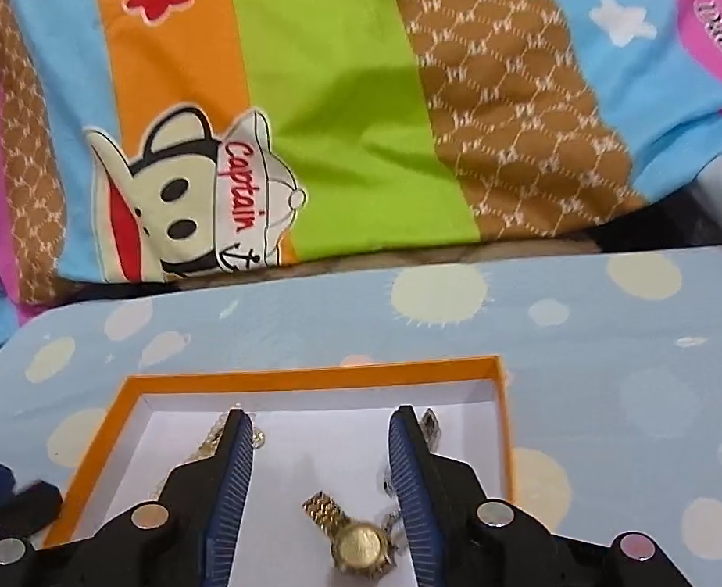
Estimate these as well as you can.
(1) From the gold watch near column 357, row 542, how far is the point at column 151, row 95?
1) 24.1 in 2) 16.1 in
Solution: 2
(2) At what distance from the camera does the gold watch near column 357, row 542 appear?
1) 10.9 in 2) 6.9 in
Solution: 2
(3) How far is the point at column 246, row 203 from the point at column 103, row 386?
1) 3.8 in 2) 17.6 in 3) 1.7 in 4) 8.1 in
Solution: 4
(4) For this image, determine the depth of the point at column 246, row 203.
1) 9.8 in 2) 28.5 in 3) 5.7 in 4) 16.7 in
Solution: 4
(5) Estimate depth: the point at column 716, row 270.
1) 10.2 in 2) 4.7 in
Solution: 1
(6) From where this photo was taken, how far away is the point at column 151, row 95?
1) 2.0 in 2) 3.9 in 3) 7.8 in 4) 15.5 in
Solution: 4
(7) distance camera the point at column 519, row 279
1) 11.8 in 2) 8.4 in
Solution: 1
